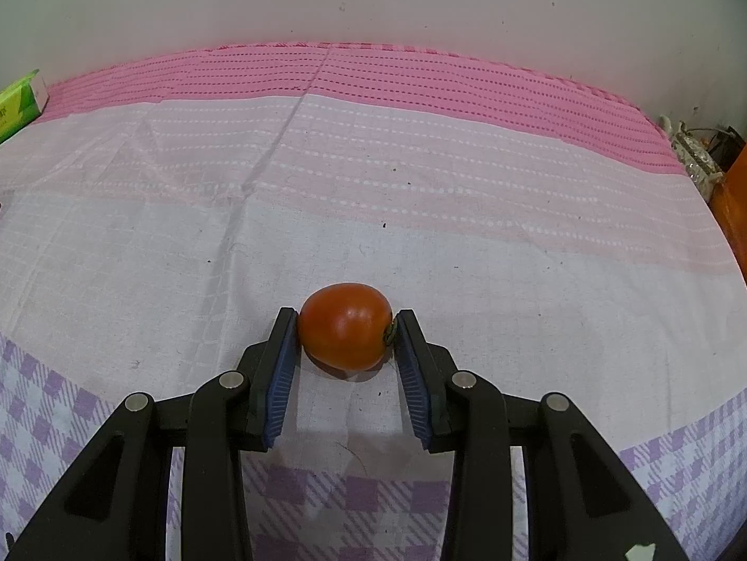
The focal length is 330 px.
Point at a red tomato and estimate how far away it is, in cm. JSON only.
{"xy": [345, 325], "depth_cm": 10.3}
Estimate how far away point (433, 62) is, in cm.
31.0
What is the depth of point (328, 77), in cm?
27.5
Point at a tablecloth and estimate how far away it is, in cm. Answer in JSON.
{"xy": [293, 204], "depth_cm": 16.9}
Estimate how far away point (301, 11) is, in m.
0.317
